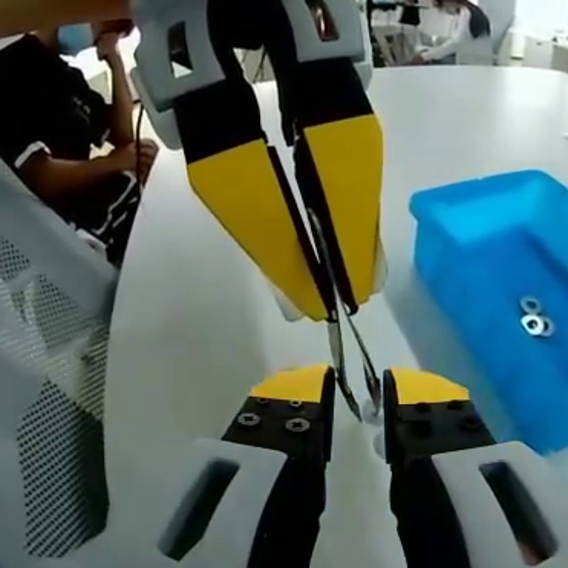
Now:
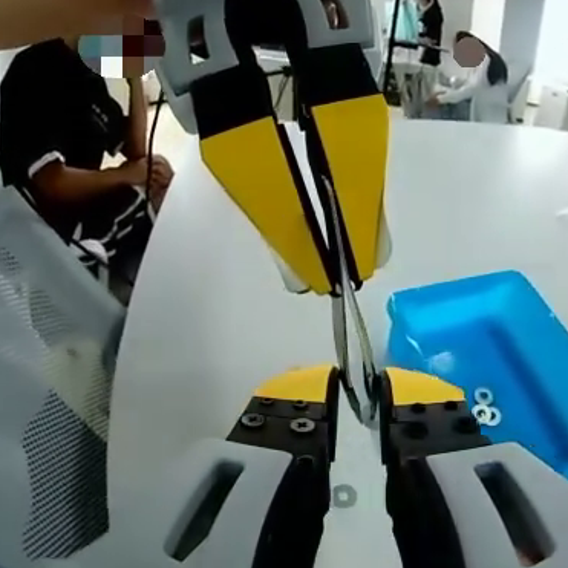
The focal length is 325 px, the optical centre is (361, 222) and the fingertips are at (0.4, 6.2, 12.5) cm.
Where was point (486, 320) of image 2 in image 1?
[520, 229]
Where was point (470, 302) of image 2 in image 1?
[501, 203]
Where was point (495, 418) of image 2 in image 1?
[548, 328]
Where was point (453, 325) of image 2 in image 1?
[486, 232]
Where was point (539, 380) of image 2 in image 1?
out of view
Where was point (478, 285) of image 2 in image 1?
[507, 184]
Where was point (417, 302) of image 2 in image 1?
[443, 201]
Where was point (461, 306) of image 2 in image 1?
[492, 209]
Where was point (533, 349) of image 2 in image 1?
out of view
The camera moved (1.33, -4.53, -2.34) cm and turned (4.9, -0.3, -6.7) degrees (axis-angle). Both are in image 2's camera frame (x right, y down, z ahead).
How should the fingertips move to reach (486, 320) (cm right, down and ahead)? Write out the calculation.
In image 1: (520, 229)
Lens distortion: too large to triangulate
Depth ≈ 25.8 cm
Right of the camera ≈ 10.8 cm
Down from the camera ≈ 8.6 cm
Offset = (right, down, depth) − fingertips = (10.8, 8.6, 25.8) − (0.4, 6.2, 12.5) = (10.4, 2.4, 13.3) cm
Would the fingertips close on that exact spot? no
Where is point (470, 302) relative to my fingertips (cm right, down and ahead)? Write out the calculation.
In image 1: (501, 203)
Lens distortion: too large to triangulate
Depth ≈ 24.3 cm
Right of the camera ≈ 8.7 cm
Down from the camera ≈ 6.4 cm
Offset = (right, down, depth) − fingertips = (8.7, 6.4, 24.3) − (0.4, 6.2, 12.5) = (8.3, 0.2, 11.8) cm
Would the fingertips close on that exact spot? no
